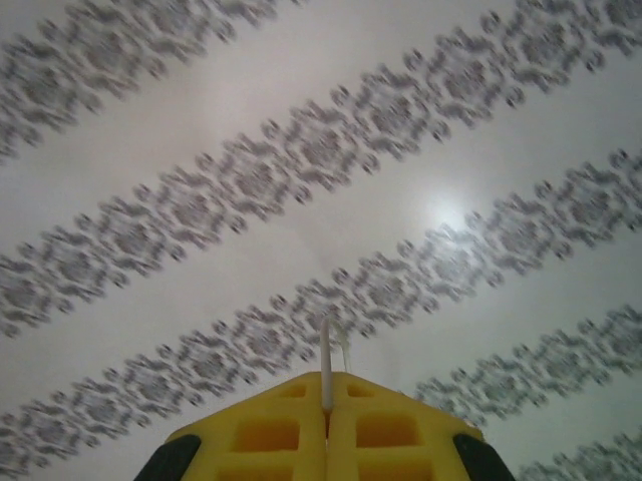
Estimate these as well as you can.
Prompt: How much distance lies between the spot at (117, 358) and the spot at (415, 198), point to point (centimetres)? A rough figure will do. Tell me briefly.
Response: Somewhere around 30cm.

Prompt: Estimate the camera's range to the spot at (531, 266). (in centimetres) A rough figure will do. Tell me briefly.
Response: About 33cm.

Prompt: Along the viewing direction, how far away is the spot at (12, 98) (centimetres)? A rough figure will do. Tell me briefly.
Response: Approximately 31cm.

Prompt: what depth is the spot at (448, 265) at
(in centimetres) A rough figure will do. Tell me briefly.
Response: 33cm, roughly.

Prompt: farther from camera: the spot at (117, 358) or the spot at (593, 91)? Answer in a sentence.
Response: I'd go with the spot at (117, 358).

